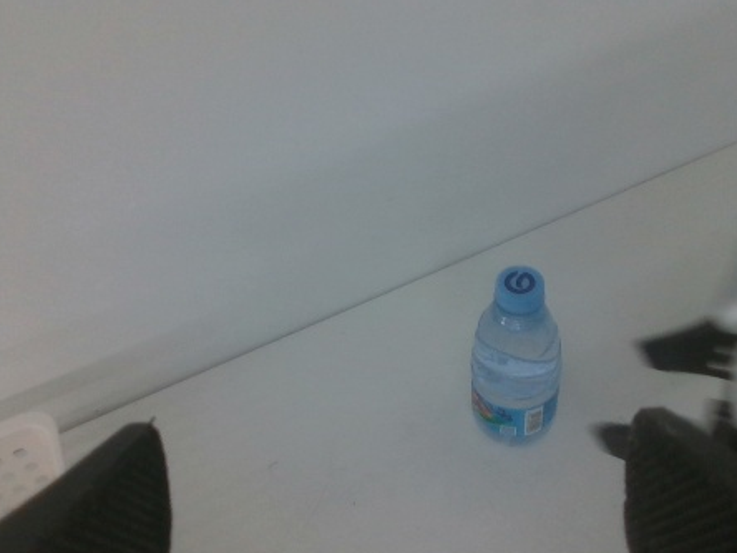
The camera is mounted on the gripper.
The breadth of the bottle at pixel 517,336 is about 6.0 cm.
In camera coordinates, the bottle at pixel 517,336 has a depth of 49.6 cm.
